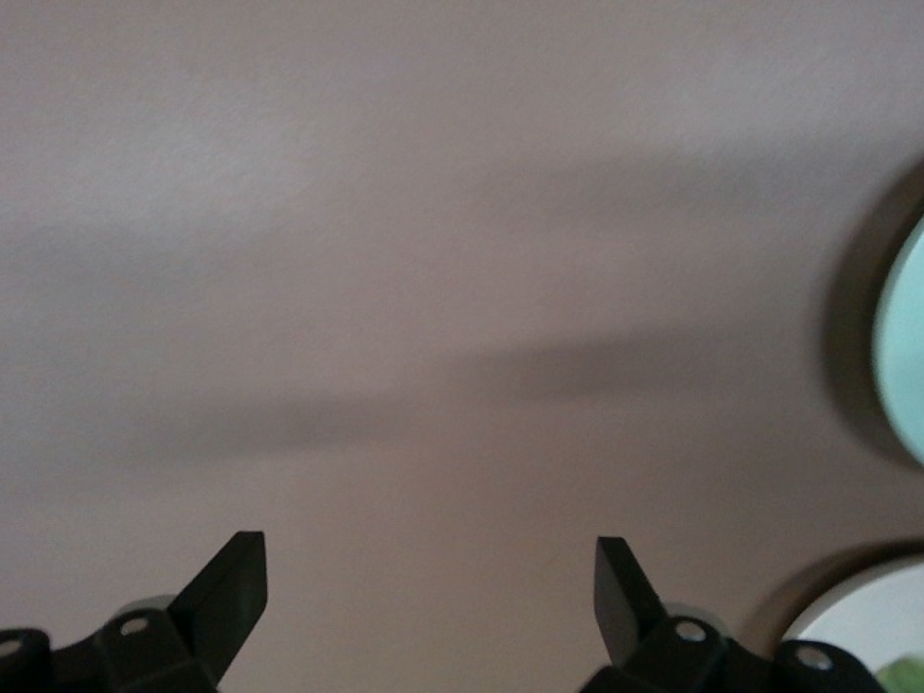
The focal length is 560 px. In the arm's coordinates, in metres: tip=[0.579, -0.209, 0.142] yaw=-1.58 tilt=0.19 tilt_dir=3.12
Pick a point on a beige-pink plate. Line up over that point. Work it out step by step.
Beige-pink plate: pixel (852, 628)
Going straight down, the gripper lands at: (447, 395)
Error right in the image ≈ 0.247 m
Error up in the image ≈ -0.160 m
Image right, in the arm's axes = (cos(yaw), sin(yaw)) = (cos(-1.58), sin(-1.58)) = (-0.009, -1.000)
Image up, in the arm's axes = (-sin(yaw), cos(yaw)) = (1.000, -0.009)
Move = error right × image right + error up × image up = 0.247 × (-0.009, -1.000) + (-0.160) × (1.000, -0.009) = (-0.162, -0.246) m
New position = tip + move = (0.579, -0.209) + (-0.162, -0.246) = (0.417, -0.455) m
Length of the move = √((-0.162)² + (-0.246)²) = 0.295 m
Already lined up (within 0.02 m)? 0.295 ≥ 0.02, so no
